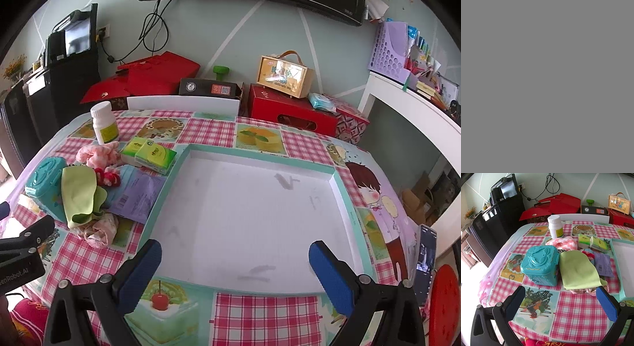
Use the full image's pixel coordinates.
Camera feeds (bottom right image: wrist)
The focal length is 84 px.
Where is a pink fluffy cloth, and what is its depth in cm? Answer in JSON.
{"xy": [562, 242], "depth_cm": 24.3}
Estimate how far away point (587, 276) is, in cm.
17.1
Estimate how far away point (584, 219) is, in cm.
47.9
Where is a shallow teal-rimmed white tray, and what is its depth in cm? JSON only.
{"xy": [614, 245], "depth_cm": 27.9}
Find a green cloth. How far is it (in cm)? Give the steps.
Position in the image: (577, 269)
Opposite edges: (561, 274), (595, 267)
Size in the image = √((595 - 561)² + (274 - 267)²) = 35 px
True size ≈ 7.8 cm
Depth = focal length × true size / size in the image = 84 × 7.8 / 35 = 18.7 cm
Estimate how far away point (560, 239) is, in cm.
24.1
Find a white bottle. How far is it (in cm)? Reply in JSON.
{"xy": [555, 227], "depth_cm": 30.3}
